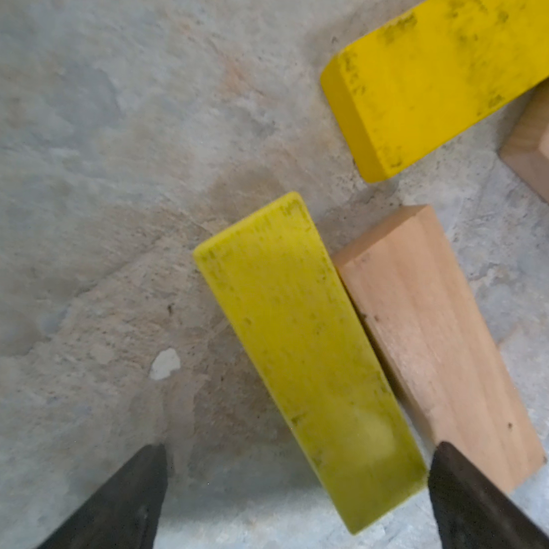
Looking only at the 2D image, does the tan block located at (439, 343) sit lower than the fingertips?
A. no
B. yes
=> A
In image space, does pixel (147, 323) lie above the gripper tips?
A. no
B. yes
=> B
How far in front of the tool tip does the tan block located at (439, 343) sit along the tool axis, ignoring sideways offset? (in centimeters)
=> 1.0 centimeters
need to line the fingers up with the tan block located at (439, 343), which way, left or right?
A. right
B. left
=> A
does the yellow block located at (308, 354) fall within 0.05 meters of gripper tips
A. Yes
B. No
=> A
